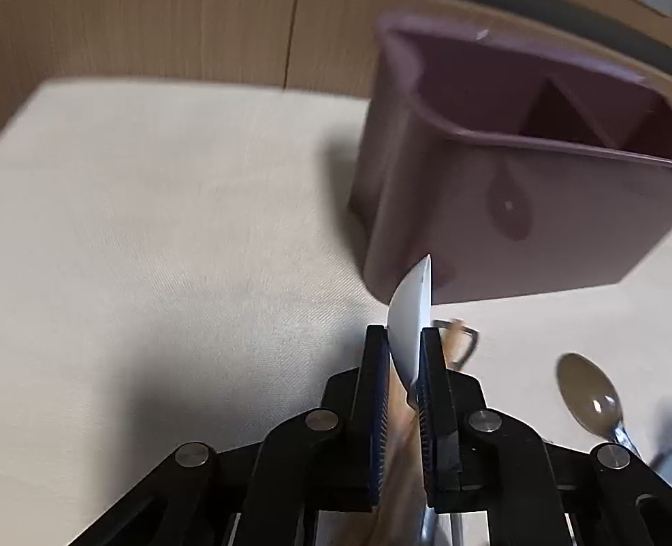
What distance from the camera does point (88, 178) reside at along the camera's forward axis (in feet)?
0.705

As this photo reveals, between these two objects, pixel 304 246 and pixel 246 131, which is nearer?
pixel 304 246

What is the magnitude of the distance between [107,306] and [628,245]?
26.4cm

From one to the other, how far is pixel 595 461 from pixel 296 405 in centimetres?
12.1

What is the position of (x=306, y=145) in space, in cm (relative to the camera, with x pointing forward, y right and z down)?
(25.9, -2.0, -8.1)

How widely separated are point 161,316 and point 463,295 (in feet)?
0.469

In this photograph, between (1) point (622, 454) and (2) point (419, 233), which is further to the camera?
(2) point (419, 233)

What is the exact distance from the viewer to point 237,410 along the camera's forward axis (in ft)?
0.524

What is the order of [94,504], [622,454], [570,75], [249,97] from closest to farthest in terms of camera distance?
[622,454], [94,504], [570,75], [249,97]

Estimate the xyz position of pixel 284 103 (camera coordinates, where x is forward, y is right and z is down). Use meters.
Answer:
(0.283, -0.040, -0.120)

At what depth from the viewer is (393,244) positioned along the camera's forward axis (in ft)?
0.542

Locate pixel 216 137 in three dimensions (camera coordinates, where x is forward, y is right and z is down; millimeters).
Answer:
(252, -78, -84)

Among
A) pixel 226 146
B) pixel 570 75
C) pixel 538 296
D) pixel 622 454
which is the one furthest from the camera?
pixel 226 146

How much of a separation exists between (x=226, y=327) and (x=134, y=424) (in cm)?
6.0

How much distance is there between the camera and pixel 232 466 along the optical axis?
7.6 centimetres

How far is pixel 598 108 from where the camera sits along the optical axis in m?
0.193

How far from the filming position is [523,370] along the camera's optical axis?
18.5 centimetres

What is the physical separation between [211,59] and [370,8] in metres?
0.122

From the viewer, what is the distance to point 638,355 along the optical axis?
0.194m

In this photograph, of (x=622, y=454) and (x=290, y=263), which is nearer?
(x=622, y=454)

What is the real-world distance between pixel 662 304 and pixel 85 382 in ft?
1.080

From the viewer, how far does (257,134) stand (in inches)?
10.18

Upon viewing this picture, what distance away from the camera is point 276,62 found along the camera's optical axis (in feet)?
0.914
